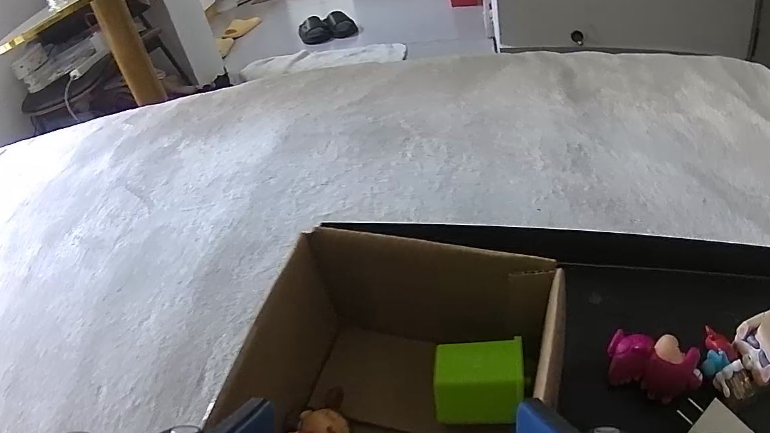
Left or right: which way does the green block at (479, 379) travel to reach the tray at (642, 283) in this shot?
right
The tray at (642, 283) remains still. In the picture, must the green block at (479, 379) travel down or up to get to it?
up
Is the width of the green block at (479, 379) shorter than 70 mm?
yes
